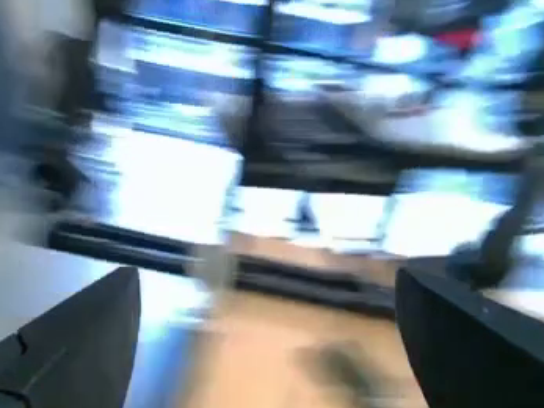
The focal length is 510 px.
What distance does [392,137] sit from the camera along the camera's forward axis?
1.21 m

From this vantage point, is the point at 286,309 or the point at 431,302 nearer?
the point at 431,302

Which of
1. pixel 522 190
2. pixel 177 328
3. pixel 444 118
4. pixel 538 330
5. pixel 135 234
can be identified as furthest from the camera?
pixel 444 118

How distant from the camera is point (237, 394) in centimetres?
53.9

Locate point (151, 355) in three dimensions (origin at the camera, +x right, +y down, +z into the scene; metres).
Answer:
(-0.137, 0.171, 0.565)

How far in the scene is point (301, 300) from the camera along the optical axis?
28.64 inches

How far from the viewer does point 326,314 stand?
0.71 meters

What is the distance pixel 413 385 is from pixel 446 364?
575mm

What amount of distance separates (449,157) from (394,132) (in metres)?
0.13

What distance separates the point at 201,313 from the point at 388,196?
25.71 inches

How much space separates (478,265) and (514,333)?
2.144 ft

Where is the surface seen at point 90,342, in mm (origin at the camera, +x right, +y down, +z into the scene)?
(-27, 21, 74)

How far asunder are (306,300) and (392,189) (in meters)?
0.54

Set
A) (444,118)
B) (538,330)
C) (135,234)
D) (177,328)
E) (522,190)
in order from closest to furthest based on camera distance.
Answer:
1. (538,330)
2. (177,328)
3. (522,190)
4. (135,234)
5. (444,118)

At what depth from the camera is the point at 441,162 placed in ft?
3.87

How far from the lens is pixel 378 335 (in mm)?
694

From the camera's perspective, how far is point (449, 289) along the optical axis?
9.5 cm

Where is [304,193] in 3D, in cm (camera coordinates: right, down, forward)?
(6.9, -2.3, 112.4)

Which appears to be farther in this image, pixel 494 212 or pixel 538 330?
pixel 494 212

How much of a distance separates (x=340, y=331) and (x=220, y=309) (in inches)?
6.39

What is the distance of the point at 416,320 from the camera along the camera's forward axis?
0.10 meters

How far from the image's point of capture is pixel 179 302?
667 millimetres

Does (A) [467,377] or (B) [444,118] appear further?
(B) [444,118]
